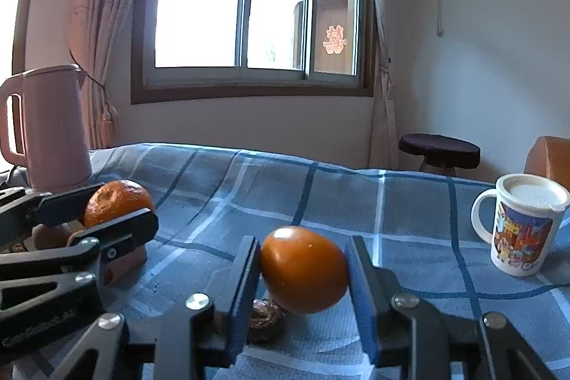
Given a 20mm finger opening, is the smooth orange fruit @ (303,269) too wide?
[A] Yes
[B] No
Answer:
[A] Yes
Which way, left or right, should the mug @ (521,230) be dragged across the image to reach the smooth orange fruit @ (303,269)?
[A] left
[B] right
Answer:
[A] left
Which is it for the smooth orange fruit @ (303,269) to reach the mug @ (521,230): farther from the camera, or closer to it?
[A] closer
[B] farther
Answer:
[B] farther
